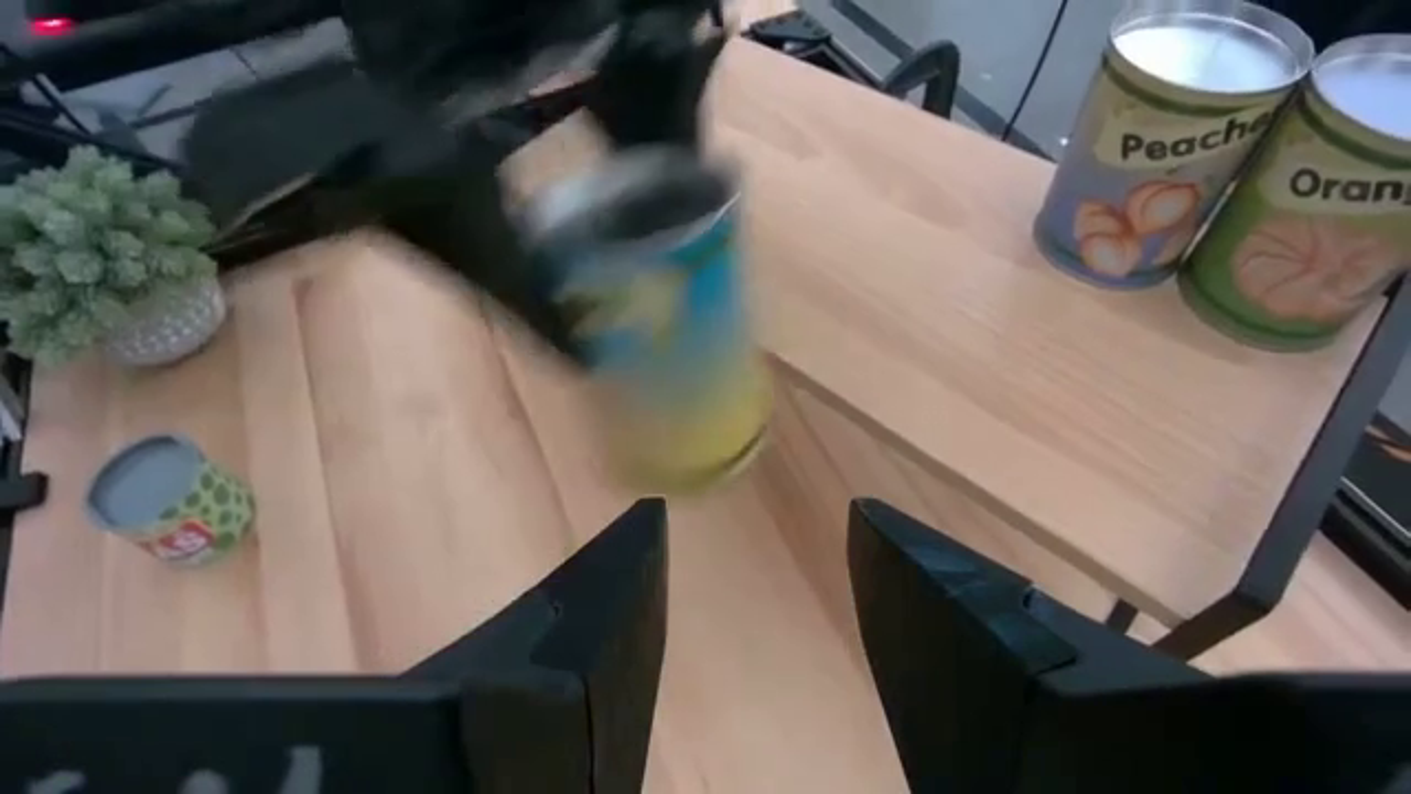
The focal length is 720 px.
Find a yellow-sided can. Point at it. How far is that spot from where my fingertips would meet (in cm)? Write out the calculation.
Where the fingertips would meet: pixel (770, 522), depth ≈ 10.9 cm
Yellow-sided can: pixel (633, 223), depth ≈ 20.0 cm
Ahead = object depth - fingertip depth = 20.0 - 10.9 = 9.1 cm
Right of the fingertips ≈ -2.9 cm
Down from the fingertips ≈ -6.8 cm
Total distance = sqrt(ahead^2 + right^2 + down^2) = sqrt(9.1^2 + (-2.9)^2 + (-6.8)^2) = 11.7 cm
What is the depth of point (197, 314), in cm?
52.1
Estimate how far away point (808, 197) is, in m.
0.380
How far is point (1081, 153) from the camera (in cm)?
29.5
